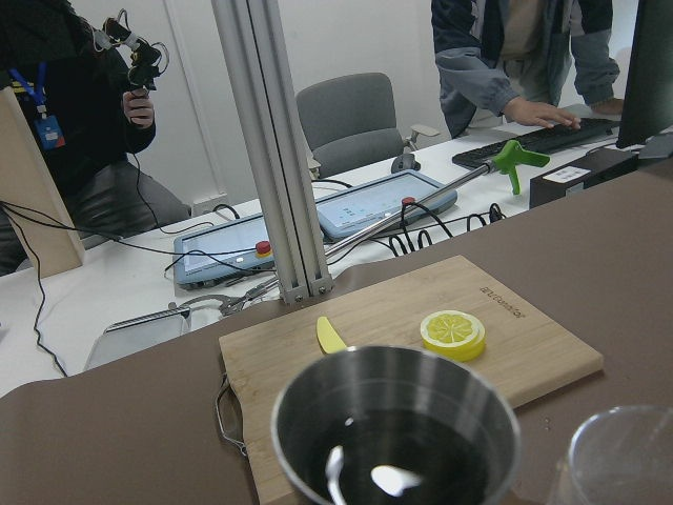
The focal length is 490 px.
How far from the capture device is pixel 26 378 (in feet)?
2.527

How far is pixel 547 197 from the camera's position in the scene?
93.5 cm

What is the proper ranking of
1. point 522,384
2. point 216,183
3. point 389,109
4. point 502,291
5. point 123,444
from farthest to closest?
point 216,183 > point 389,109 > point 502,291 > point 123,444 > point 522,384

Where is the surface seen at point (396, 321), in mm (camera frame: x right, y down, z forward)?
(67, 74, 545)

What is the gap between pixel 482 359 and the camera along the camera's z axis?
0.470 m

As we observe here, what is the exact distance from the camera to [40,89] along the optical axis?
1302 mm

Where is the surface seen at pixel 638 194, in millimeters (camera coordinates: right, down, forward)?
(463, -94, 748)

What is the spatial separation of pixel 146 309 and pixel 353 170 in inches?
27.15

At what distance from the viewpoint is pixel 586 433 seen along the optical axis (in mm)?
180

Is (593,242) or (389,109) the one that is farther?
(389,109)

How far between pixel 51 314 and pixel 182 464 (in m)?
0.654

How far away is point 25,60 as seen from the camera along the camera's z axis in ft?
3.036

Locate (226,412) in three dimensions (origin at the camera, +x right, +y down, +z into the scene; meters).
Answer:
(-0.108, 0.155, 0.481)

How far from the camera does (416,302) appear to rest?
569 millimetres

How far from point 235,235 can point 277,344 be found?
1.755 feet

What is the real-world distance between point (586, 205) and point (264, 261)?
551mm

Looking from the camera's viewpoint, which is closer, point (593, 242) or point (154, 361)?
point (154, 361)

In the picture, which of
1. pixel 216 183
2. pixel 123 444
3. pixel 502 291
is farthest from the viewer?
pixel 216 183

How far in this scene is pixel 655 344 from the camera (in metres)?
0.470

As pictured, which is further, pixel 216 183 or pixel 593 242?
pixel 216 183

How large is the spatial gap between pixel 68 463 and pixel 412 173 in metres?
0.933

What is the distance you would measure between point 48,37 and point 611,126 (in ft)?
4.427

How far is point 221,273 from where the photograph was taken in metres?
0.909
